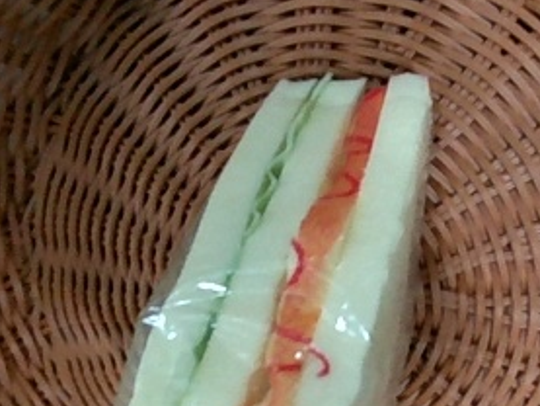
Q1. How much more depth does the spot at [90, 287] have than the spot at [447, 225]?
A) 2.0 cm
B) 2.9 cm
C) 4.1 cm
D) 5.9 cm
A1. C

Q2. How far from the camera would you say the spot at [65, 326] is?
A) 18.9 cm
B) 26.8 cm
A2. B

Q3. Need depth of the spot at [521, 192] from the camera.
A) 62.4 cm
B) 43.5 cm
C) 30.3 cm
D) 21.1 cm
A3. D

